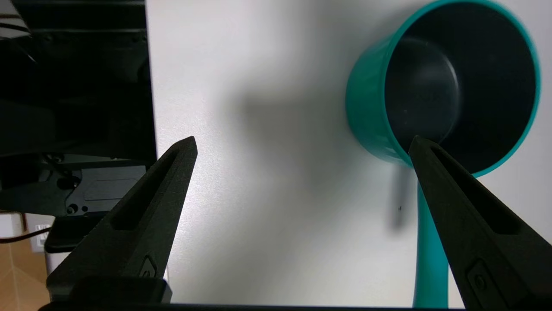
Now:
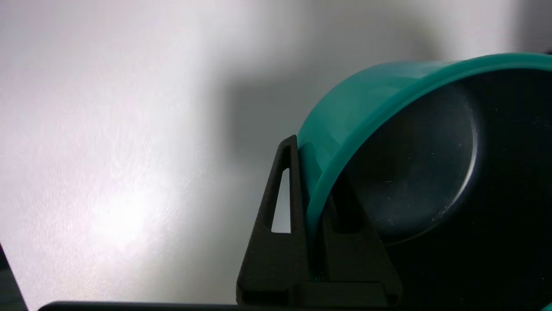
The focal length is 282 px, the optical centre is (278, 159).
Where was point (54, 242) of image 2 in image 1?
[189, 116]
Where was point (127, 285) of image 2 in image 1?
[234, 168]
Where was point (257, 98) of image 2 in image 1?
[365, 34]
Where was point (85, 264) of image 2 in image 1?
[207, 140]
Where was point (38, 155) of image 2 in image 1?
[194, 42]
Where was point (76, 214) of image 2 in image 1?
[210, 96]
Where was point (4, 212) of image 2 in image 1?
[161, 82]
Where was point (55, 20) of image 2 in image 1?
out of view
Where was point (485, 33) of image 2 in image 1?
out of view
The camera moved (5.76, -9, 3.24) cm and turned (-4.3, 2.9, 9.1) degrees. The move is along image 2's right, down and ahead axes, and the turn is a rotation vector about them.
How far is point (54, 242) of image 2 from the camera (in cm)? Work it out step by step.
Same point in image 1: (189, 116)
Lens distortion: small
Without the rotation = (189, 116) rotated by (4.3, -2.9, -9.1) degrees = (164, 109)
Parallax in y = 109 - 242 = -133 px
Pixels from centre = 109 - 159 = -50 px
Depth = (focal length × move down - pixels from centre × move ahead) / parallax = (282 × (-9) - (-50) × 3.24) / (-133) = (-2538 - (-162)) / (-133) = -2376 / (-133) = 17.9 cm
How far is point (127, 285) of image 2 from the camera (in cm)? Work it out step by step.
Same point in image 1: (234, 168)
Lens distortion: small
Without the rotation = (234, 168) rotated by (4.3, -2.9, -9.1) degrees = (220, 155)
Parallax in y = 155 - 285 = -130 px
Pixels from centre = 155 - 159 = -4 px
Depth = (focal length × move down - pixels from centre × move ahead) / parallax = (282 × (-9) - (-4) × 3.24) / (-130) = (-2538 - (-12.96)) / (-130) = -2525.04 / (-130) = 19.4 cm
